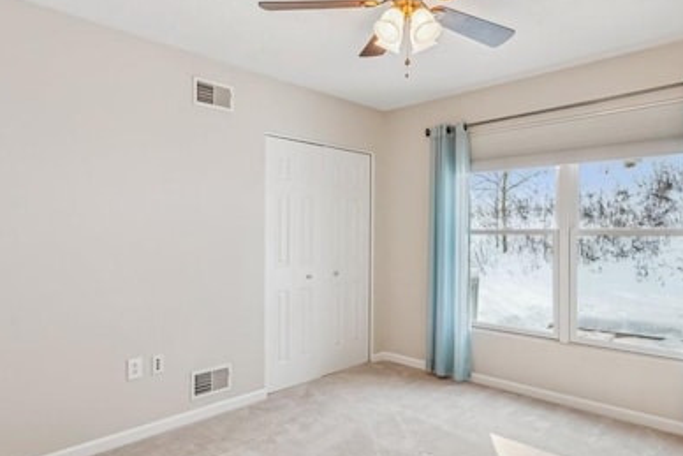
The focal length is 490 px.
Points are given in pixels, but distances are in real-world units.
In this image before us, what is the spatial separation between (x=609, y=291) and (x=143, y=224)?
3141 mm

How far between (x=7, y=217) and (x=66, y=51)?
961mm

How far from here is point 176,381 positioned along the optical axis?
3277 mm

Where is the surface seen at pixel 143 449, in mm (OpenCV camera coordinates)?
(-1137, 1287, 2936)

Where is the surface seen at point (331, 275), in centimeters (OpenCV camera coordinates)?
(-7, 42, 435)

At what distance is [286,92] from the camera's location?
3.92m

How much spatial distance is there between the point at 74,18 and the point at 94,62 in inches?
9.7

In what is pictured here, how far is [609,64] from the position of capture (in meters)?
3.21

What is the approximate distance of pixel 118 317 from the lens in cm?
303

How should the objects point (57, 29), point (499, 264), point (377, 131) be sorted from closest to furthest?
1. point (57, 29)
2. point (499, 264)
3. point (377, 131)

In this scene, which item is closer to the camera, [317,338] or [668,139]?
[668,139]

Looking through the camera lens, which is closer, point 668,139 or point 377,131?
point 668,139

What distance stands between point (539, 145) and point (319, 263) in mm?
2041

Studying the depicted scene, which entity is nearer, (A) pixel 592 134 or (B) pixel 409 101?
(A) pixel 592 134

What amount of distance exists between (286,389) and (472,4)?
9.97 feet

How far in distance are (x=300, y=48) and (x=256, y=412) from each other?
8.19ft

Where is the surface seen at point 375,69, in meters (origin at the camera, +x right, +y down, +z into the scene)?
(0.27, -1.18, 3.58)

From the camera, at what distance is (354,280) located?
4.57 metres

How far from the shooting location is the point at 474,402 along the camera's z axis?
3530 mm

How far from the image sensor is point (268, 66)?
357 centimetres

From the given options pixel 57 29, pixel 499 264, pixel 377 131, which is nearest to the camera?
pixel 57 29

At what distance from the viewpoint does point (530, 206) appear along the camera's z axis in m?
3.75

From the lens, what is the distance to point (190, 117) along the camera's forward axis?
335cm
